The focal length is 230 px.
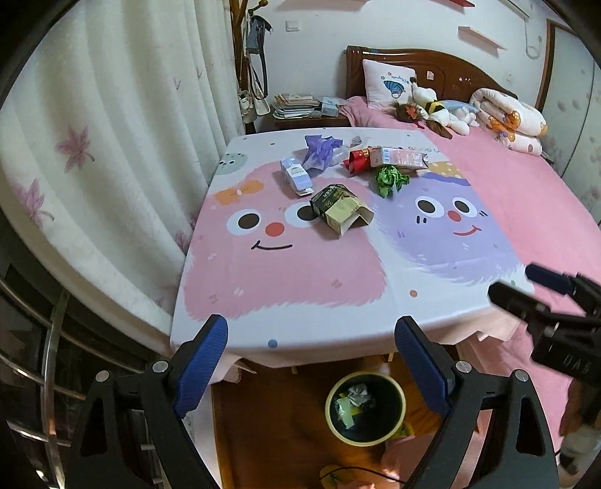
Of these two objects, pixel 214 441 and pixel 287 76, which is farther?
pixel 287 76

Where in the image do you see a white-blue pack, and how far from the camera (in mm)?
(296, 177), 443 mm

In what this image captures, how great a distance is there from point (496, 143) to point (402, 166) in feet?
4.549

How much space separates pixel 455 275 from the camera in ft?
1.089

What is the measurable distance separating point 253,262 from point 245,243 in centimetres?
4.5

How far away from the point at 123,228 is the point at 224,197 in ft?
0.771

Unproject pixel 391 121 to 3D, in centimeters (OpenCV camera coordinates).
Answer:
(42.9, -71.5, 104.3)

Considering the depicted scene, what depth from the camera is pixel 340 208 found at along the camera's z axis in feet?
1.223

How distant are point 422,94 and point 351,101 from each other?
467mm

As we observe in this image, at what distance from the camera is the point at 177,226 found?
477 mm

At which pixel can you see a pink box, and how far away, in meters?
(400, 158), 0.444 meters

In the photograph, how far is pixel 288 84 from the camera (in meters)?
1.256

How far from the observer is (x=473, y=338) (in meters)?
0.492

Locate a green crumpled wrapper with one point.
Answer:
(391, 179)

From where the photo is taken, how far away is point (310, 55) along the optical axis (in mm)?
1114

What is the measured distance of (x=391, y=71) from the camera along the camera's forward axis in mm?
1059

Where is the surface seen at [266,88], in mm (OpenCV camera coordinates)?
(-271, -999, 1109)

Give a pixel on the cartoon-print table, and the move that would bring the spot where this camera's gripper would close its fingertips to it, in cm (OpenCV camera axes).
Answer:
(286, 271), offset (-3.9, -1.0, 22.4)

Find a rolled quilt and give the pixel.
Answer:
(511, 120)

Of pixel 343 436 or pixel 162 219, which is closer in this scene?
pixel 162 219

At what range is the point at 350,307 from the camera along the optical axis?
0.313 m

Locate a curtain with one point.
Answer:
(113, 151)

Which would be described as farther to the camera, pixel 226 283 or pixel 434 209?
pixel 434 209
